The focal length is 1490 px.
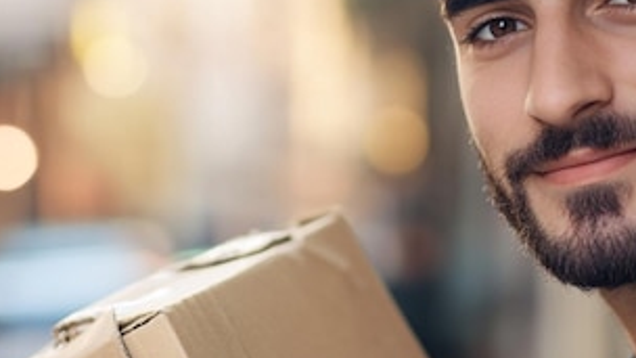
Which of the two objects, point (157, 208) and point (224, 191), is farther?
point (224, 191)

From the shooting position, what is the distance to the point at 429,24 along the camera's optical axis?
19.5 metres

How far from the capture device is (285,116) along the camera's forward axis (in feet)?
183

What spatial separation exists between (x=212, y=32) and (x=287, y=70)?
10.1ft

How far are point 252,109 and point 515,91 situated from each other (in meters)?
54.8

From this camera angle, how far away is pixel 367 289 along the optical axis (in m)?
2.01

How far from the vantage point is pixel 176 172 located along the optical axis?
142 feet

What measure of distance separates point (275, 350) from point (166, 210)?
41679 mm

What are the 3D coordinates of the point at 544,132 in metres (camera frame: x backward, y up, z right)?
(-1.65, 0.05, 0.25)

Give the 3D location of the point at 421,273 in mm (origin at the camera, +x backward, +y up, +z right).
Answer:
(-9731, -617, 679)

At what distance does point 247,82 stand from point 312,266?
55.0m

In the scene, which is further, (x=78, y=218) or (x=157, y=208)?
(x=157, y=208)

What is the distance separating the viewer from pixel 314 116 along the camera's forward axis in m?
56.1

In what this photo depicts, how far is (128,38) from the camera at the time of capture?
38883 millimetres

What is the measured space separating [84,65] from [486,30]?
35.0m

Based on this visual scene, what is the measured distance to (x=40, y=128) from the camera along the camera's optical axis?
121ft

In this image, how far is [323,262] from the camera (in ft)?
6.40

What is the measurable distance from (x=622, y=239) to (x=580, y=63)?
0.20 m

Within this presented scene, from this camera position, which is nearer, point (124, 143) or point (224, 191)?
point (124, 143)

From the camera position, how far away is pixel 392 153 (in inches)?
1635

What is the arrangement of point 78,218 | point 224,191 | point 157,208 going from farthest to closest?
1. point 224,191
2. point 157,208
3. point 78,218

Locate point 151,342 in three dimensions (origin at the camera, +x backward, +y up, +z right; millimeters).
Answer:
(-1579, -173, -176)

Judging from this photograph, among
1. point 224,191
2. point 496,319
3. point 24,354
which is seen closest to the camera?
point 496,319
